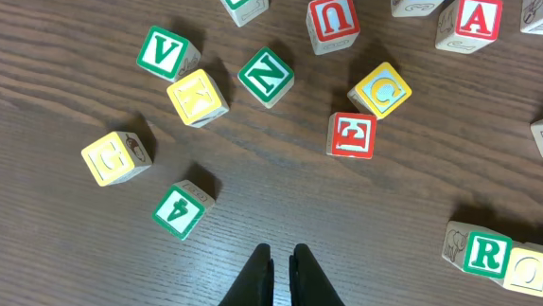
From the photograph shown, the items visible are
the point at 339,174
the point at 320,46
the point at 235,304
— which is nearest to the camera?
the point at 235,304

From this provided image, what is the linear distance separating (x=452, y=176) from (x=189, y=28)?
239mm

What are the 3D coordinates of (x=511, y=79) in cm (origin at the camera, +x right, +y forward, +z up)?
(18.8, 23.4, 5.8)

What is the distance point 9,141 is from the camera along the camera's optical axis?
25.5cm

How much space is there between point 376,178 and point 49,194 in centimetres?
26.6

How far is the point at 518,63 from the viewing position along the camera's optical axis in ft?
0.766

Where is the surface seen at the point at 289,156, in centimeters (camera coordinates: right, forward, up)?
(1.4, 24.4, -0.3)

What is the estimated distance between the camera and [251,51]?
0.802 ft

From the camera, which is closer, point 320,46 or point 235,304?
point 235,304

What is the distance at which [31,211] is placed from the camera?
0.837 feet

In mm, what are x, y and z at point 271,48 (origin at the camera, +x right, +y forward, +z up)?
(0, 243, 82)

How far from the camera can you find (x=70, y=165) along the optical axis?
0.830ft

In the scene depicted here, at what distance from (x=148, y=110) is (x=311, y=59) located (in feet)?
0.447

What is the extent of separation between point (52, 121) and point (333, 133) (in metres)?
0.226

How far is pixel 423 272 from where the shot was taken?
9.42 inches

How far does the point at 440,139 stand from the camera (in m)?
0.237

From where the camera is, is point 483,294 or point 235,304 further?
point 483,294

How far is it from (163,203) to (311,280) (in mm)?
172

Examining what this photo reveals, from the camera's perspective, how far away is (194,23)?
24.7 centimetres

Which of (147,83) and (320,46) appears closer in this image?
(320,46)

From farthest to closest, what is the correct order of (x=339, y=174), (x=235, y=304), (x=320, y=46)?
(x=339, y=174), (x=320, y=46), (x=235, y=304)

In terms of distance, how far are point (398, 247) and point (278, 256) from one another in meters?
0.095

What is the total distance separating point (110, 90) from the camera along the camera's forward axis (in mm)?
251
